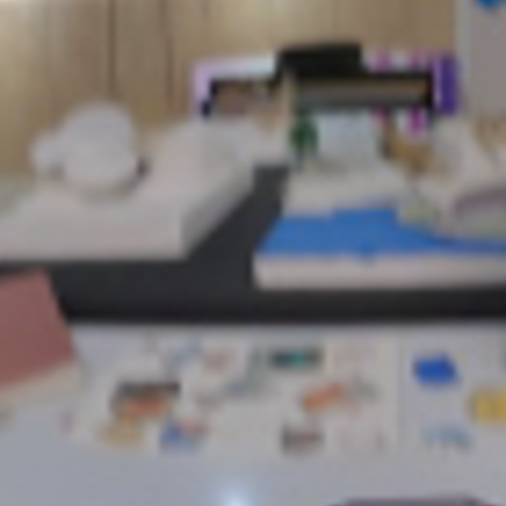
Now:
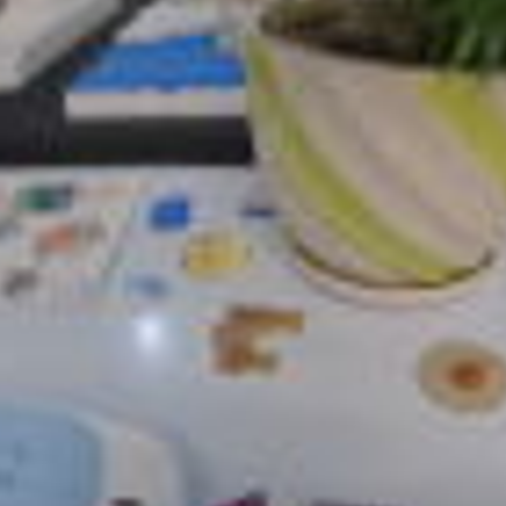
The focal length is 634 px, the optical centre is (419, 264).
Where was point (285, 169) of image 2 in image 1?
out of view
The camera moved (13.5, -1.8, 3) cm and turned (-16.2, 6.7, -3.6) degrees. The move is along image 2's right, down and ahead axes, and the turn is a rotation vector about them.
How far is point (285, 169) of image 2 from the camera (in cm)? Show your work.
Same point in image 1: out of view, so can't triangulate
Depth by eye ≈ 31.2 cm
